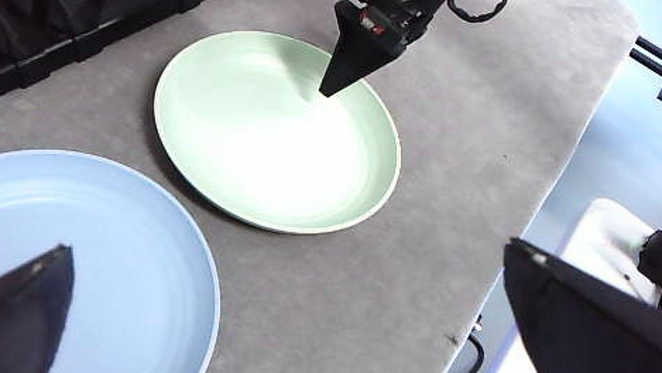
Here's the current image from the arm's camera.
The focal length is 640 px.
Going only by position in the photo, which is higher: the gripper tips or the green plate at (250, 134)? the green plate at (250, 134)
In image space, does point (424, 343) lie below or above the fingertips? below
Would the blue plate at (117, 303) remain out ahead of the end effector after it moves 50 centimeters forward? no
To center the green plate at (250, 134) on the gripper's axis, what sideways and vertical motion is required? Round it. left: 3 centimeters; down: 11 centimeters
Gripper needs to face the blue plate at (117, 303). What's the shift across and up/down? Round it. left: 10 centimeters; down: 16 centimeters
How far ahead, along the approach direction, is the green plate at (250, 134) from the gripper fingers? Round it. about 36 centimeters
